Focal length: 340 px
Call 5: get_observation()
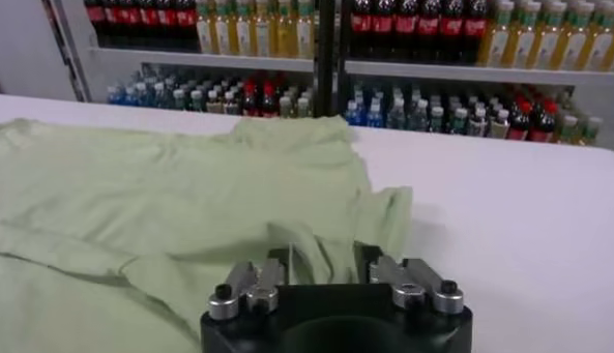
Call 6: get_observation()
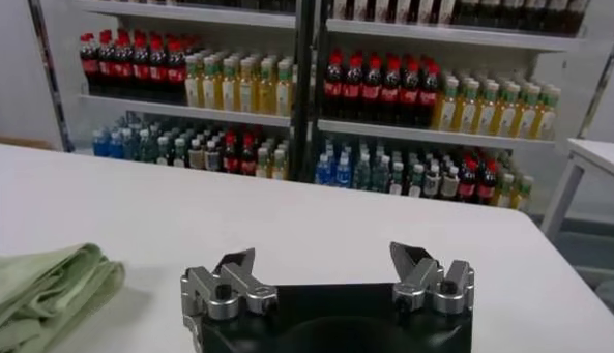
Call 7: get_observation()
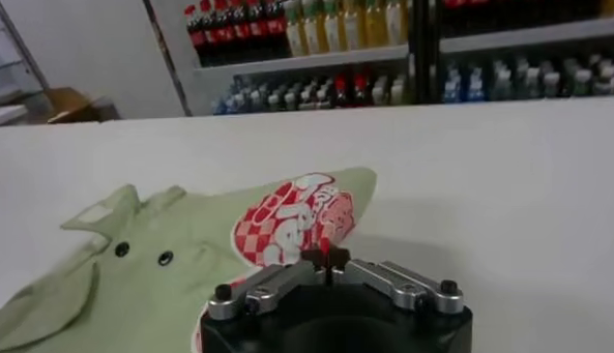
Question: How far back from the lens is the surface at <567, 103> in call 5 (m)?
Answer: 1.23

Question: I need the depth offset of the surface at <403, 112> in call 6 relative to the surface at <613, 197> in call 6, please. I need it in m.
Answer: -0.58

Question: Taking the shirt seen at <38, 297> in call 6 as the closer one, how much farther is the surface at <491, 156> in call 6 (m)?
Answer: 1.08

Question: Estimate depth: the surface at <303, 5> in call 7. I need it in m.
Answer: 1.21

